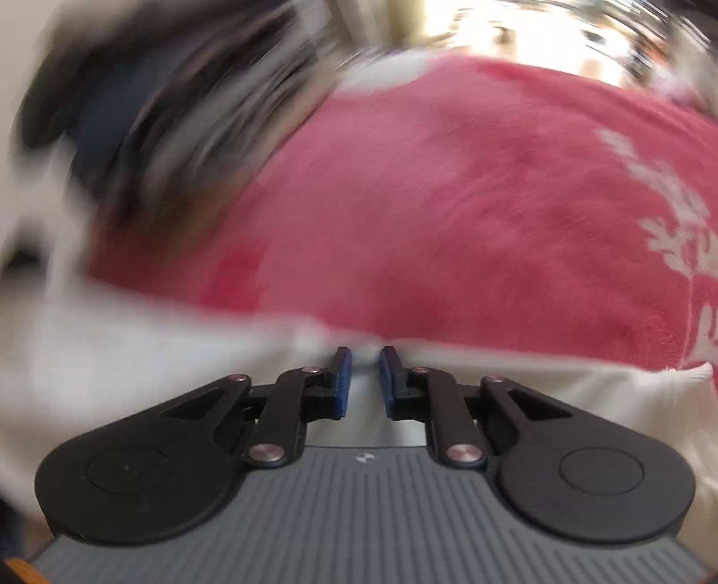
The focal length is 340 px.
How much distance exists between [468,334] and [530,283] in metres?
0.045

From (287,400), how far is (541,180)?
0.209 metres

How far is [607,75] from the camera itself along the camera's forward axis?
3.472 feet

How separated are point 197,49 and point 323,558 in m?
0.265

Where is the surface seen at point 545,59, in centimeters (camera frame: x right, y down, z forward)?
(97.1, -121.7, 125.4)

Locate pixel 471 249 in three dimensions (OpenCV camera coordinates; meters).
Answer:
(0.065, -0.024, 0.187)

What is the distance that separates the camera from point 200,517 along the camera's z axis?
0.042 meters

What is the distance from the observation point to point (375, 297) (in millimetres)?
189

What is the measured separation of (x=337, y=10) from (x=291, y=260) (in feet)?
4.166

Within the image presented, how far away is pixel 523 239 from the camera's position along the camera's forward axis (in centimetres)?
17.9

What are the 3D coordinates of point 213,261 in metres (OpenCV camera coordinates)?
(-0.110, -0.023, 0.238)

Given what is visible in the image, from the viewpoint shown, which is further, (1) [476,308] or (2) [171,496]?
(1) [476,308]

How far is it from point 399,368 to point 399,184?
16.1cm

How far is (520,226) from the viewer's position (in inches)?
7.24

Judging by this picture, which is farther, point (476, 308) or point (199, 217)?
point (199, 217)

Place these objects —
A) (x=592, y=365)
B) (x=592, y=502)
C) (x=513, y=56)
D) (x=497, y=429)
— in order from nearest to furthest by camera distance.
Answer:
(x=592, y=502), (x=497, y=429), (x=592, y=365), (x=513, y=56)

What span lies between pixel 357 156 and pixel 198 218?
5.28 inches

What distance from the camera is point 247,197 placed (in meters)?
0.243

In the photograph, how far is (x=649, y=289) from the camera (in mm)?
136

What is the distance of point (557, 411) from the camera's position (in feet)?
0.235

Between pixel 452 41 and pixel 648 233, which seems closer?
pixel 648 233

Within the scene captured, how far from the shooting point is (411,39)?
1.354 m

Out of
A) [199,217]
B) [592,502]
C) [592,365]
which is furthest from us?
[199,217]
